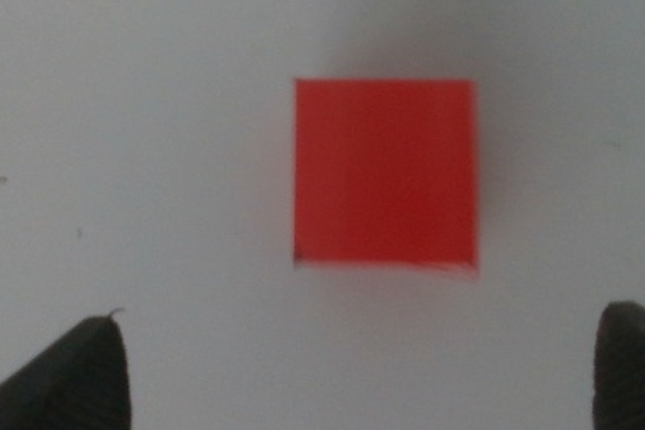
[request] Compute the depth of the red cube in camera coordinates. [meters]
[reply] ~0.206 meters
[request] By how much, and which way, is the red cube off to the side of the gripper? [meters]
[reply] 0.009 meters to the right
